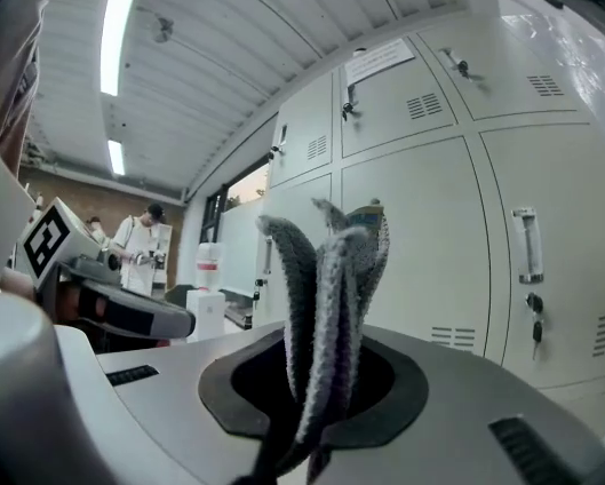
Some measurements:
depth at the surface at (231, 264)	244 cm
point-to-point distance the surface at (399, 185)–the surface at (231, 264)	252 cm
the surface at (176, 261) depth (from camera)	399 cm
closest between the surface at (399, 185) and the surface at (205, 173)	the surface at (399, 185)
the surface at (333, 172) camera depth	40 cm
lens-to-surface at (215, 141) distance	238 cm
